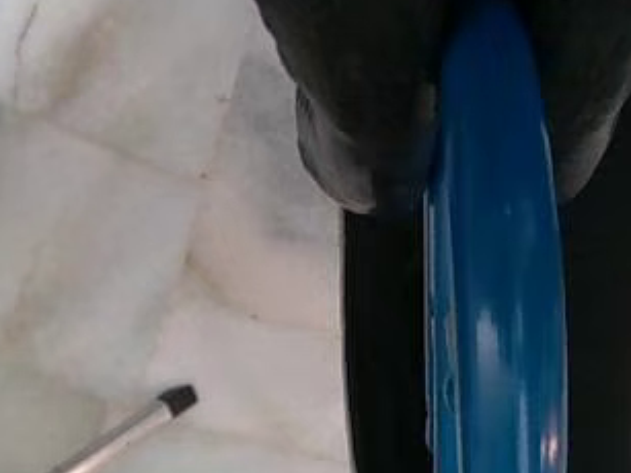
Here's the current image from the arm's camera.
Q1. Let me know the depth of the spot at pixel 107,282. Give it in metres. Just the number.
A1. 0.877

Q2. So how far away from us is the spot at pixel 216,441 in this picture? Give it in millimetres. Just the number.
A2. 912

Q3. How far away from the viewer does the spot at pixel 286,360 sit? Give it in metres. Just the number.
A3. 0.867

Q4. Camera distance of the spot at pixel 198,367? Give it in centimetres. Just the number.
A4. 88.7

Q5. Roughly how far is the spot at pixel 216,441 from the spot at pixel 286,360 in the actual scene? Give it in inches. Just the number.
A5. 5.1

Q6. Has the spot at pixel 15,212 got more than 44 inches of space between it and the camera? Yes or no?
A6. no

